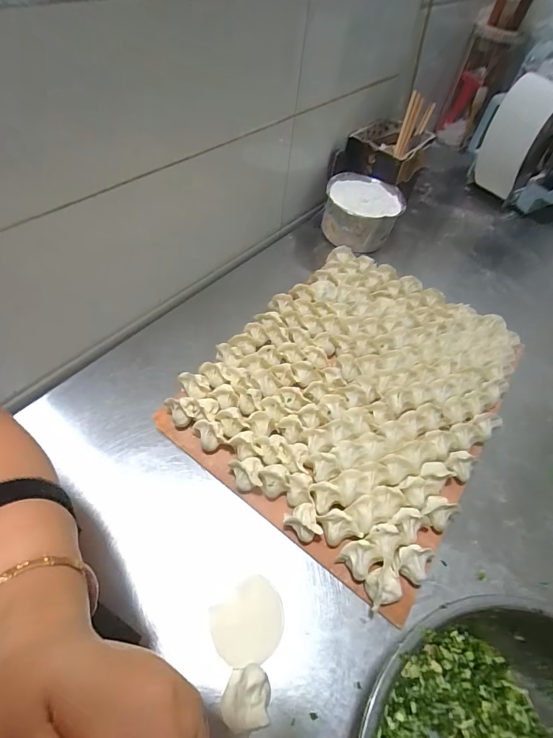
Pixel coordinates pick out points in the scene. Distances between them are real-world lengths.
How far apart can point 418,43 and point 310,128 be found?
0.271m

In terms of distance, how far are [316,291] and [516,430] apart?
13.85 inches

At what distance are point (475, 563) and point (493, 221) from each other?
0.757 m

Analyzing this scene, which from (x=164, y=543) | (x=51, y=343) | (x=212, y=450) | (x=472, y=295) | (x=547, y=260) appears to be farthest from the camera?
(x=547, y=260)

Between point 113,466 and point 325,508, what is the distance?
0.248 m

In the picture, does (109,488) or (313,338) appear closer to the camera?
(109,488)

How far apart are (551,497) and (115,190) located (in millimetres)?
638

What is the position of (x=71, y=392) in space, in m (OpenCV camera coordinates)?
(-0.268, 0.030, 0.485)

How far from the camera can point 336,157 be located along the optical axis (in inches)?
28.78

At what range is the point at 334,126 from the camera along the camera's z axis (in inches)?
30.43

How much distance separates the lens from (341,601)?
1.231 feet

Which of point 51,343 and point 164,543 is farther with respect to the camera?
point 51,343

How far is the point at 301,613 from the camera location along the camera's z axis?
14.44 inches

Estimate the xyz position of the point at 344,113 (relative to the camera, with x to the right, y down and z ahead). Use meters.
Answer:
(0.136, -0.511, 0.741)

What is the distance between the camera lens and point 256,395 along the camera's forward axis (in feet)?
1.557

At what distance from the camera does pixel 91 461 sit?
43.3cm

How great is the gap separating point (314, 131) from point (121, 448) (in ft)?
2.367

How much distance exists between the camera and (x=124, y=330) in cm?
54.5

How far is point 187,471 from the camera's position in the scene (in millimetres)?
439

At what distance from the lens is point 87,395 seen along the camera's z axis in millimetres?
485

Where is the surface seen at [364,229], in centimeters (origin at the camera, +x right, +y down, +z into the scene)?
(16.3, -25.9, 68.6)

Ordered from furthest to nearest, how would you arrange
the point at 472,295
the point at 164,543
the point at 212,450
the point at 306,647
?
the point at 472,295 → the point at 212,450 → the point at 164,543 → the point at 306,647

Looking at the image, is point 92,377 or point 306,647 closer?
point 306,647
